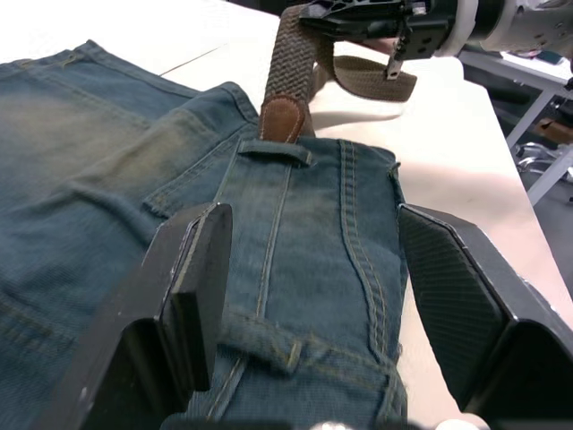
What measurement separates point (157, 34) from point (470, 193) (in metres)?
0.40

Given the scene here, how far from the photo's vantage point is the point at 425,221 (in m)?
0.08

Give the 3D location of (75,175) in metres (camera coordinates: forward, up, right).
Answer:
(0.209, 0.023, -0.123)

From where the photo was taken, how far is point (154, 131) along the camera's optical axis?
25.5 cm

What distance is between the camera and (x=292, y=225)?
215 mm

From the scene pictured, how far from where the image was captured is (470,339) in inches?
2.52

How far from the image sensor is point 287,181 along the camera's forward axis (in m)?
0.24

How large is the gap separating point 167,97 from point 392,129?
0.23 meters

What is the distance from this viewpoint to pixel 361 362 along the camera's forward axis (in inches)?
6.25

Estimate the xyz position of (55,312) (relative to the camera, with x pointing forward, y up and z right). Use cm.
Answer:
(14.8, -4.1, -9.6)

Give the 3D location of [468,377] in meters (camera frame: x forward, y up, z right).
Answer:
(0.064, -0.030, 0.034)

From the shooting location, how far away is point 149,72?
1.103 ft

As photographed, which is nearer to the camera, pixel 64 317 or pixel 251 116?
pixel 64 317

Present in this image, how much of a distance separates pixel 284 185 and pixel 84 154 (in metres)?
0.13

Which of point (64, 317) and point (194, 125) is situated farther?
point (194, 125)

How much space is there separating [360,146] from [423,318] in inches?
8.48

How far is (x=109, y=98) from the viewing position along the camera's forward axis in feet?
0.92

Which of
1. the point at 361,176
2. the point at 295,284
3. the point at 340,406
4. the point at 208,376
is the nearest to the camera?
the point at 208,376

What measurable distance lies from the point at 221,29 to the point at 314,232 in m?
0.41

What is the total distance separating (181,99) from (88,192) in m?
0.15

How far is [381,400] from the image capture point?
144 millimetres

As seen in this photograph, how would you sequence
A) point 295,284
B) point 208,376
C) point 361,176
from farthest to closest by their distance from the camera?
point 361,176 > point 295,284 > point 208,376

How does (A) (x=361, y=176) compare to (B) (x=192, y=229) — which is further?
(A) (x=361, y=176)
